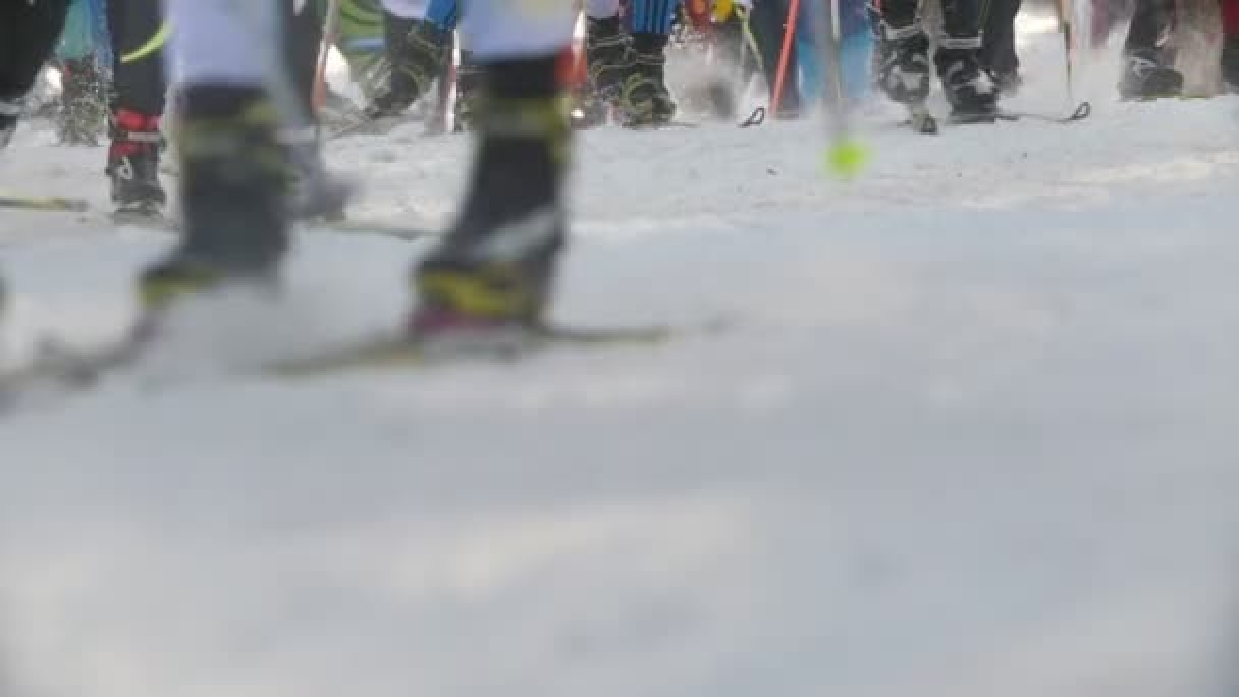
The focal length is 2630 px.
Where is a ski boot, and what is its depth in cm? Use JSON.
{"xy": [502, 212], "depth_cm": 298.6}
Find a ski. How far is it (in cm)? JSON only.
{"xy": [477, 347], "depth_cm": 285.1}
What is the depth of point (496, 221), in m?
2.981
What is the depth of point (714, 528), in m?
2.383
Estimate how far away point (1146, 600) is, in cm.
232.9
